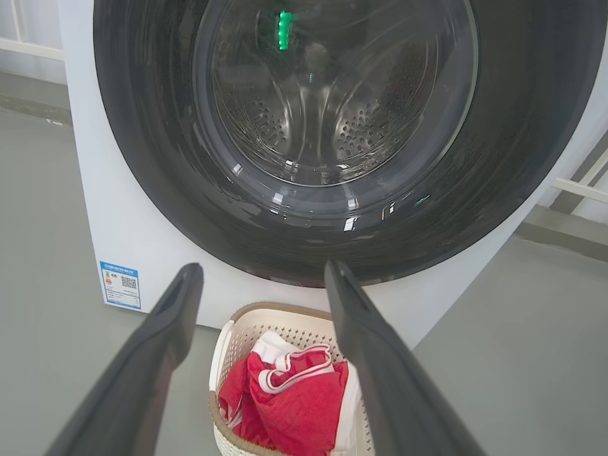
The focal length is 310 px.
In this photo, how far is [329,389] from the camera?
471 millimetres

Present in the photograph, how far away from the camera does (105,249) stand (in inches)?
18.10

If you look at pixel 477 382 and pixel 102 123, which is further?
pixel 477 382

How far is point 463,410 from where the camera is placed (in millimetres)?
661

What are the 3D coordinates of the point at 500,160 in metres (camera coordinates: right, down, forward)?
(0.218, -0.075, 0.370)

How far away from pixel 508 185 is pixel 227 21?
355 mm

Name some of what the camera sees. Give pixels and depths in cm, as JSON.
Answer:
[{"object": "clothes", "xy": [295, 405], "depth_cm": 44.6}, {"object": "basket", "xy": [264, 313], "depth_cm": 50.9}, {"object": "door", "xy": [524, 126], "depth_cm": 34.7}]

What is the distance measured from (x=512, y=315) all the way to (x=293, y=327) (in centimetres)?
82.6

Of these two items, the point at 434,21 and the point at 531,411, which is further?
the point at 531,411

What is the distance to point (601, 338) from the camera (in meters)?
1.118

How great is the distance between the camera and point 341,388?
48.1cm

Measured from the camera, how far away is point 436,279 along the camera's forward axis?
1.552ft

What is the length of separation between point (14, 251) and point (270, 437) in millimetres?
603

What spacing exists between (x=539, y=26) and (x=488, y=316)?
2.862 ft

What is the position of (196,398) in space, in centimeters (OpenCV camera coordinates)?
(-17.8, 28.5, 48.0)

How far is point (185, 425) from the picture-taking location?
1.456ft

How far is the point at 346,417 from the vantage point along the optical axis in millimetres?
472

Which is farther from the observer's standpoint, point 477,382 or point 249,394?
point 477,382
